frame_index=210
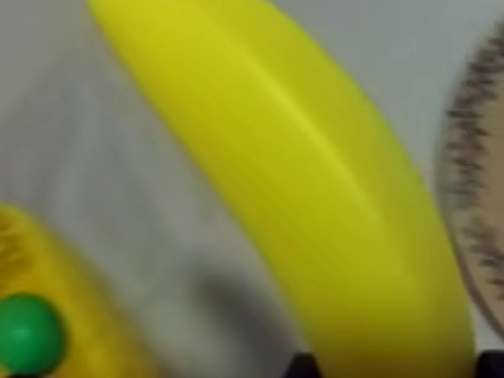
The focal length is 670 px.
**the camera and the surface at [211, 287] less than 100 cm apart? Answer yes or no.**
yes

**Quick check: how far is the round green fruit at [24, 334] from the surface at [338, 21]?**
34.5 cm

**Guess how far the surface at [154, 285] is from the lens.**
53.4 cm

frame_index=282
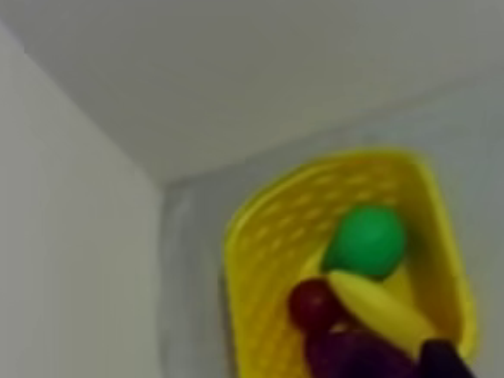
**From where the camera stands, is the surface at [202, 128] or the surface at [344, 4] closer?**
the surface at [344, 4]

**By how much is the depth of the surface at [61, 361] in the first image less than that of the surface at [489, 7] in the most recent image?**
10.9 cm

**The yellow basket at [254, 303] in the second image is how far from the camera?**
57.8 cm

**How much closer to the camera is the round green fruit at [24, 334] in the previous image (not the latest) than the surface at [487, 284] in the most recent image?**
8.9 cm

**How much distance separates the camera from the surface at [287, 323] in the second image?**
58.6 cm

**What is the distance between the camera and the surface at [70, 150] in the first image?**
59.3 cm

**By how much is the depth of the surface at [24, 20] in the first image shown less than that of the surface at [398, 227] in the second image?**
7.9 cm

